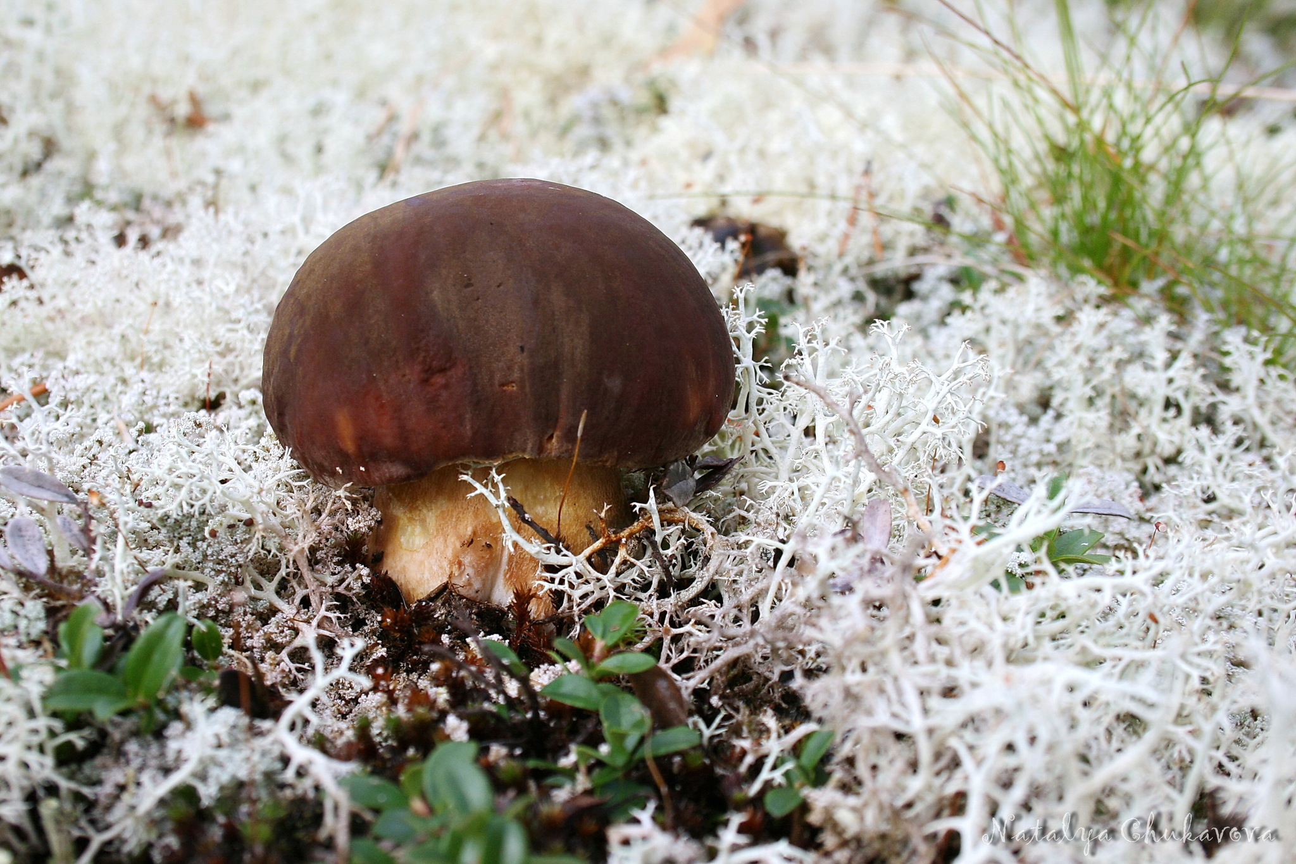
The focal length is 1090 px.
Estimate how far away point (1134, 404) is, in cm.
30.6
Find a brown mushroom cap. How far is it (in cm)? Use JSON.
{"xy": [495, 340], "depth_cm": 19.5}
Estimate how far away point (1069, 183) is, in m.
0.334
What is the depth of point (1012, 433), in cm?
28.6
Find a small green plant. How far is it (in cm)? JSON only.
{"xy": [614, 706], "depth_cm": 17.7}
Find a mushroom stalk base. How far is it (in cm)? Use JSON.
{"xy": [476, 532], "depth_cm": 22.2}
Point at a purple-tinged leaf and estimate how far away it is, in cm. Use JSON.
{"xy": [1025, 494], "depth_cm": 22.8}
